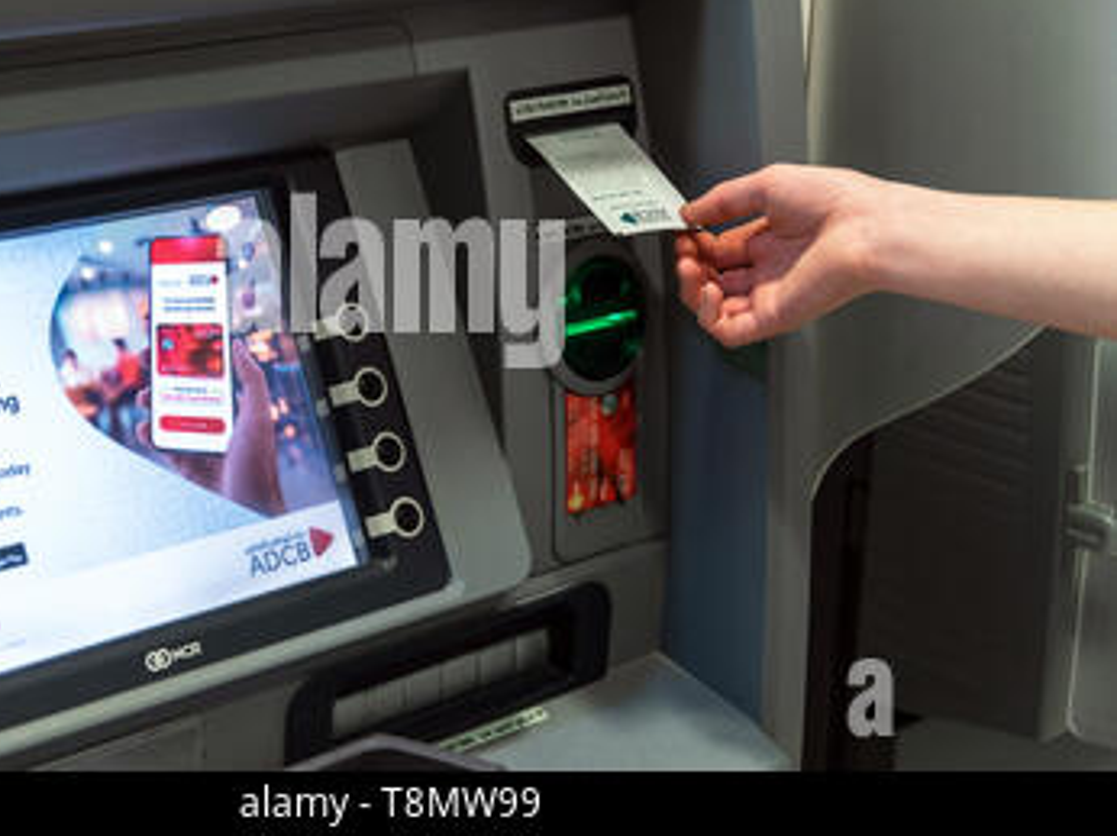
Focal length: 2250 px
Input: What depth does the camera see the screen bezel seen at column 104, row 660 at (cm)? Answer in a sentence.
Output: From where the picture was taken, the screen bezel seen at column 104, row 660 is about 122 centimetres away.
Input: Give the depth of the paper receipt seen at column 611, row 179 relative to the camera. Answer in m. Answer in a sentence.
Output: Seen from the camera, the paper receipt seen at column 611, row 179 lies at a depth of 1.31 metres.
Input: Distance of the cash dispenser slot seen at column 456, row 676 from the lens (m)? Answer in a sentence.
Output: From where the picture was taken, the cash dispenser slot seen at column 456, row 676 is about 1.36 metres away.
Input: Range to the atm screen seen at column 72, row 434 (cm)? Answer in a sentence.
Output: The atm screen seen at column 72, row 434 appears at a camera distance of 124 centimetres.
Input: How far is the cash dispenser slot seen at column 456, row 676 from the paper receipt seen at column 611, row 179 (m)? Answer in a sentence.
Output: The cash dispenser slot seen at column 456, row 676 and the paper receipt seen at column 611, row 179 are 0.31 metres apart.
